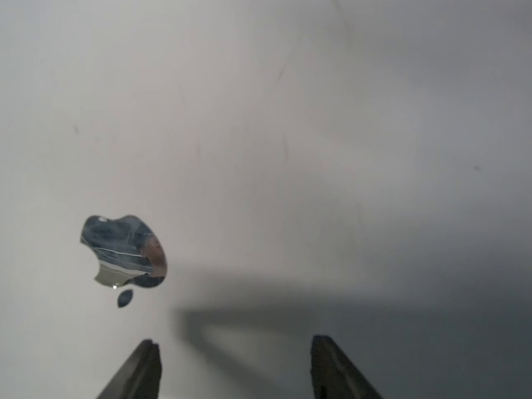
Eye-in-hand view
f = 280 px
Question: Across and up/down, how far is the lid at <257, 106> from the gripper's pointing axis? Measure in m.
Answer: right: 0.008 metres, up: 0.072 metres

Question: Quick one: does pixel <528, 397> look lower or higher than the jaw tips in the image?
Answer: lower

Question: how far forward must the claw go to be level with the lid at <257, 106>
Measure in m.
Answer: 0.020 metres

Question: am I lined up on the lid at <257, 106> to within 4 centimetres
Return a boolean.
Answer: false

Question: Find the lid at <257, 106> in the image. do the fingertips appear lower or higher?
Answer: lower

